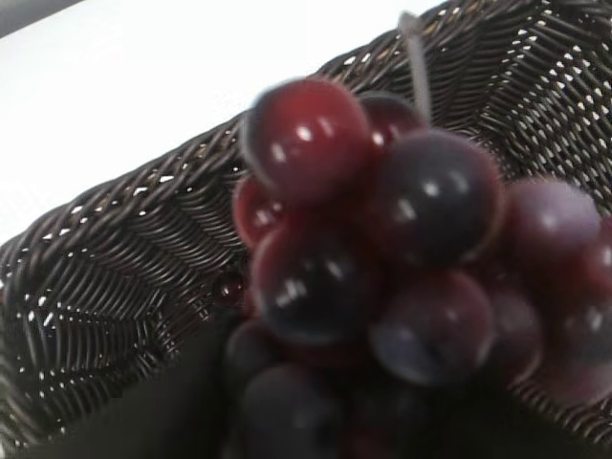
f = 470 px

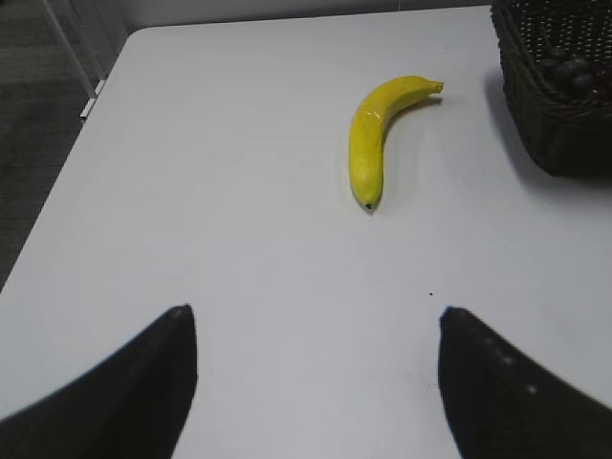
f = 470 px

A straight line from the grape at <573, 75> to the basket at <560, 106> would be 4 in long.
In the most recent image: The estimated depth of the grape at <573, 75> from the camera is 17 in.
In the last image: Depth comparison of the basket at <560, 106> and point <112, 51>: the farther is point <112, 51>.
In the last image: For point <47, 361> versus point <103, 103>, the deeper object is point <103, 103>.
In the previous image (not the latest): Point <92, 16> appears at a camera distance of 12 in.
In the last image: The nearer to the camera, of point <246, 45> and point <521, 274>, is point <521, 274>.
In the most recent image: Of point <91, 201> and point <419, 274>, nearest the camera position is point <419, 274>.
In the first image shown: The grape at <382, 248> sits 3 in from the camera.
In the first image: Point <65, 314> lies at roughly 7 in from the camera.
